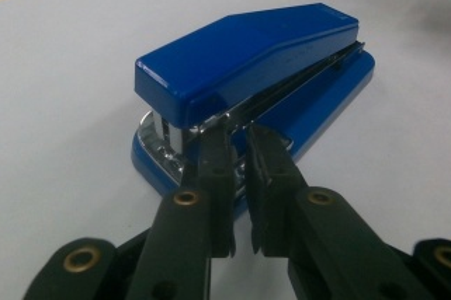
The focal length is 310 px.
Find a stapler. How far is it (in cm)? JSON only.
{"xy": [271, 67], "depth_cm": 9.6}
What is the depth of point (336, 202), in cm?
6.6
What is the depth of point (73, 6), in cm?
21.2
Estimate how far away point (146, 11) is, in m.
0.21
